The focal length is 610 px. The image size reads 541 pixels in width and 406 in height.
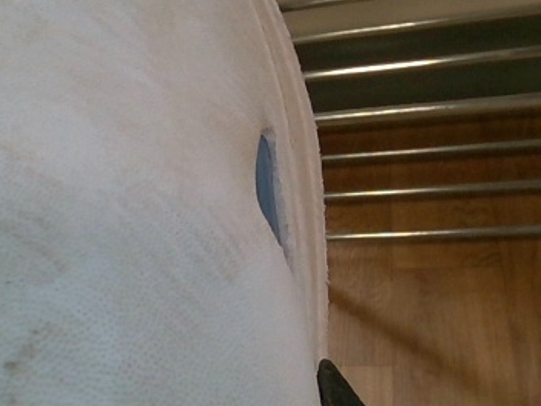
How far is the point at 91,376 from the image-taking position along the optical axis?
5.5 centimetres

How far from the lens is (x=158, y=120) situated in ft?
0.229

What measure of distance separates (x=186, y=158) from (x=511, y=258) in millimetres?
579

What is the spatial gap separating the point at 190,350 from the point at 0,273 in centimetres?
2.0

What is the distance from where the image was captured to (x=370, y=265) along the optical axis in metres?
0.618

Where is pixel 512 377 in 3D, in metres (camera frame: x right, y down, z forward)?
(0.209, 0.151, 0.524)

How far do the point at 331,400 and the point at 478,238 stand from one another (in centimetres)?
56.8

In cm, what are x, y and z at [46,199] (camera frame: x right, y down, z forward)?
(-2.2, 0.0, 6.0)

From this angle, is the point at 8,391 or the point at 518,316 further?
the point at 518,316

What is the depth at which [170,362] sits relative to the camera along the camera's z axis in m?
0.059

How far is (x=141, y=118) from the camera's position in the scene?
69 mm

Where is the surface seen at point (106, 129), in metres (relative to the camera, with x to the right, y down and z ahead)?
(-0.018, -0.008, 0.066)

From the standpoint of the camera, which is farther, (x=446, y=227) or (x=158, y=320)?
(x=446, y=227)

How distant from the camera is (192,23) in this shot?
0.085 metres

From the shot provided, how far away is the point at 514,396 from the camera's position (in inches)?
20.24

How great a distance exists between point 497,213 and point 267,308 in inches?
23.50

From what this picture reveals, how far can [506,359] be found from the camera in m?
0.534

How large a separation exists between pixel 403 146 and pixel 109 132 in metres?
0.601

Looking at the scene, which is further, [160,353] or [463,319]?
[463,319]

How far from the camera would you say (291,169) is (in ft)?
0.330
